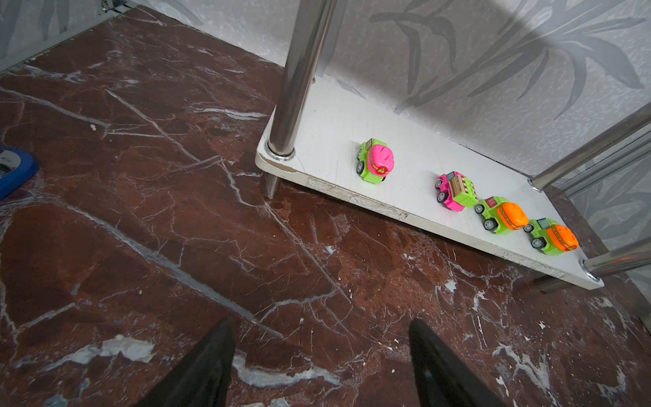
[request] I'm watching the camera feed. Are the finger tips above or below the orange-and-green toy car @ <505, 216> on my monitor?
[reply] below
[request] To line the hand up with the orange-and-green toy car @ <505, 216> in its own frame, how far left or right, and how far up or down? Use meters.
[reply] right by 0.217 m, then down by 0.048 m
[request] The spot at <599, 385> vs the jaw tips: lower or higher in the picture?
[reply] lower
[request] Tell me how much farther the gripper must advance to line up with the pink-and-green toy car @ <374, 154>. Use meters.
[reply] 0.166 m
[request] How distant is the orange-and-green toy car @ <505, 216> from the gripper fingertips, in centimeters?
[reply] 28.1 cm
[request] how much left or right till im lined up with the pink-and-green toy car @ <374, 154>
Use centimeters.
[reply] right by 5.3 cm
